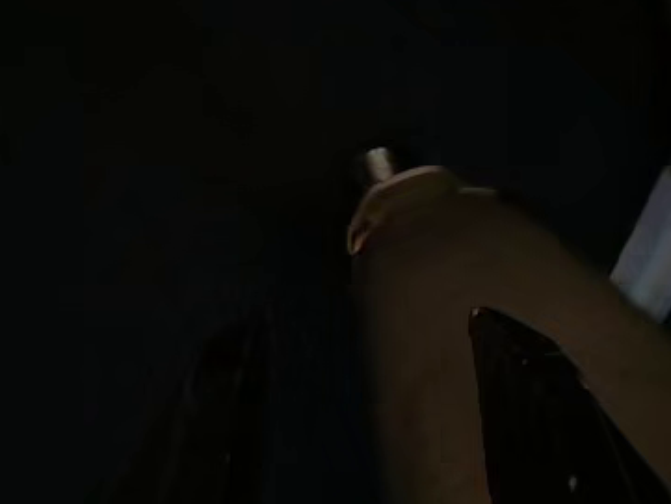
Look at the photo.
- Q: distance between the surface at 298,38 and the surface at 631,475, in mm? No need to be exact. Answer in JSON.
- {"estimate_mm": 482}
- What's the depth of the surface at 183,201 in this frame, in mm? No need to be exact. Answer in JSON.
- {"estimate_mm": 529}
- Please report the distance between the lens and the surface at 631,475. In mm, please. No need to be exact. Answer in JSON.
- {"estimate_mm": 74}
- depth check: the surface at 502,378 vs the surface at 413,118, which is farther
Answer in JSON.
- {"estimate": "surface at 413,118"}
